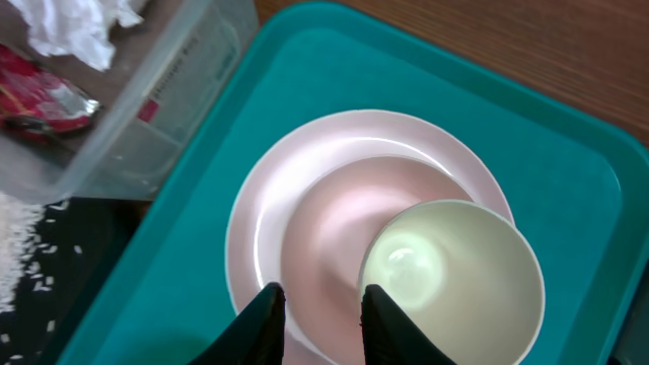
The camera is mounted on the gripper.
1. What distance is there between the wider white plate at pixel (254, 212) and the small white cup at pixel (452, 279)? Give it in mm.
Approximately 130 millimetres.
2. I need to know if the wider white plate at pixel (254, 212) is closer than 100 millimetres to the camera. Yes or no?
No.
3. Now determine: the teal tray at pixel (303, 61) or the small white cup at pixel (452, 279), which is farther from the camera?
The teal tray.
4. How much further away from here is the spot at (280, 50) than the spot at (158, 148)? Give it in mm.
Approximately 52 millimetres.
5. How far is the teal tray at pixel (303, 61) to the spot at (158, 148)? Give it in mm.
Approximately 125 millimetres.
